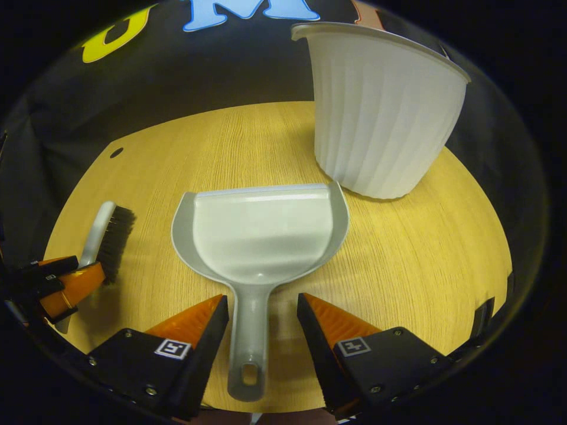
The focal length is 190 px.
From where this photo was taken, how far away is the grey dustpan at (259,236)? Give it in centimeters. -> around 21.1 centimeters
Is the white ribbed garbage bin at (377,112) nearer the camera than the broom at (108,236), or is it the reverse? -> the white ribbed garbage bin
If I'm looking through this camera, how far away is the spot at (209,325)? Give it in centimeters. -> around 9.3 centimeters
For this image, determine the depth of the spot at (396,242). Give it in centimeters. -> around 21.0 centimeters
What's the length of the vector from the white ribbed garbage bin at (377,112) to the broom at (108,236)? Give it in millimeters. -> around 359 millimeters
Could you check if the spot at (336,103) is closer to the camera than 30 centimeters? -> yep
